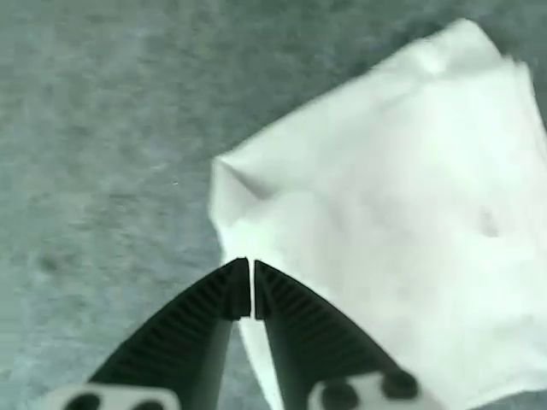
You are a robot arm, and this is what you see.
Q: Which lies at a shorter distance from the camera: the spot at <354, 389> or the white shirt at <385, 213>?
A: spot at <354, 389>
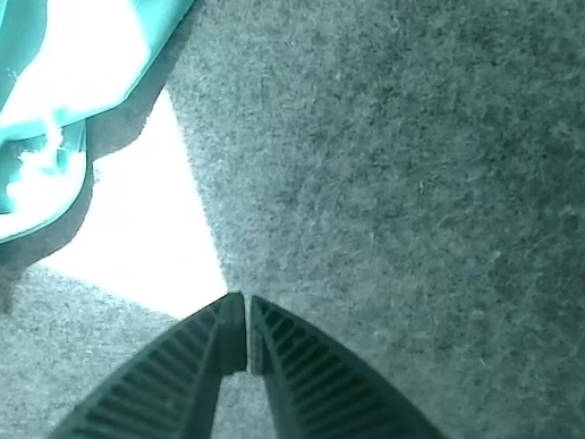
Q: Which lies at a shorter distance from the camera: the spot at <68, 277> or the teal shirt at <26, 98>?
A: teal shirt at <26, 98>
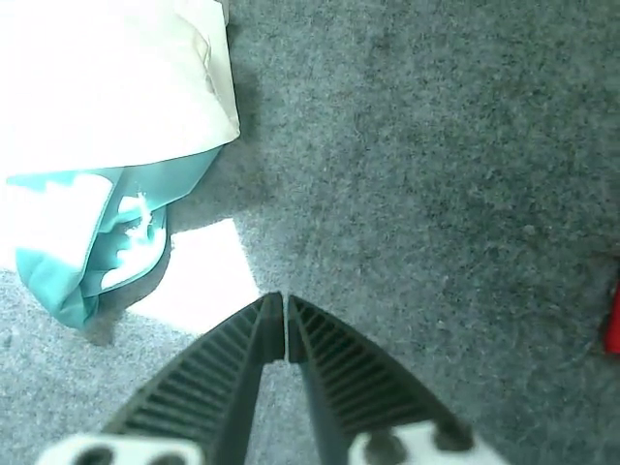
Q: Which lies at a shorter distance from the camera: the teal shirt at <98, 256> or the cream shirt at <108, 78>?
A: cream shirt
